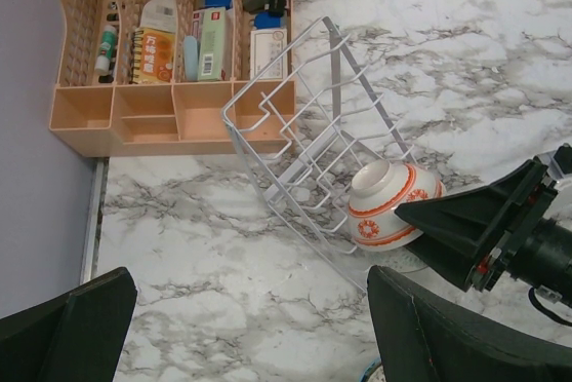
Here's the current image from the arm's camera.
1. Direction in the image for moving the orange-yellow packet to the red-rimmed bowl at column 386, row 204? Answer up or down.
down
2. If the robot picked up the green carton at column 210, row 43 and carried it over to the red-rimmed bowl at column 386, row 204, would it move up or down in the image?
down
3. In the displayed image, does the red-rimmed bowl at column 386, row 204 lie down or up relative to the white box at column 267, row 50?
down
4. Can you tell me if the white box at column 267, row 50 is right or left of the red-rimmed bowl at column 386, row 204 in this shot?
left
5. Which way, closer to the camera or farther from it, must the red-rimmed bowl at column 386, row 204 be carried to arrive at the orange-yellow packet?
farther
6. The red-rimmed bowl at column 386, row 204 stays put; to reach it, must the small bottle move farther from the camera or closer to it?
closer
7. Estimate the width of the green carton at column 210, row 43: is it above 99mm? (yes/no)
No
